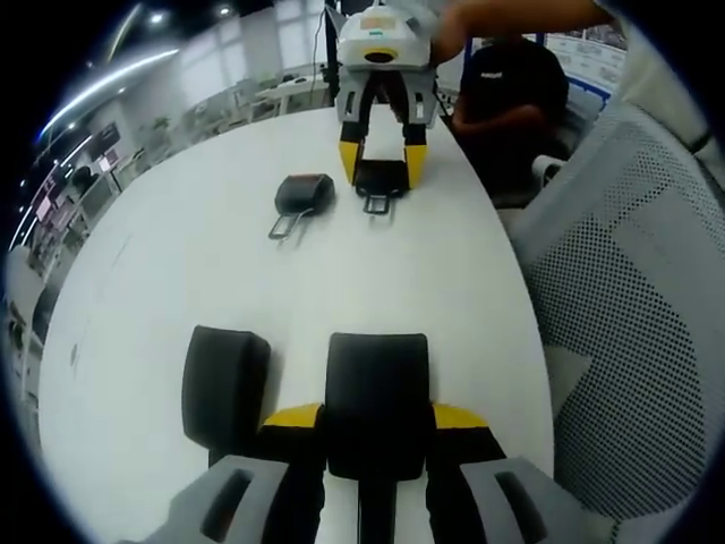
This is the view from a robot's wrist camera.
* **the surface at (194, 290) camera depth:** 17.1 cm.
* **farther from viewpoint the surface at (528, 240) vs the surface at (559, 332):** The surface at (528, 240).
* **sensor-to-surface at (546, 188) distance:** 16.1 cm.
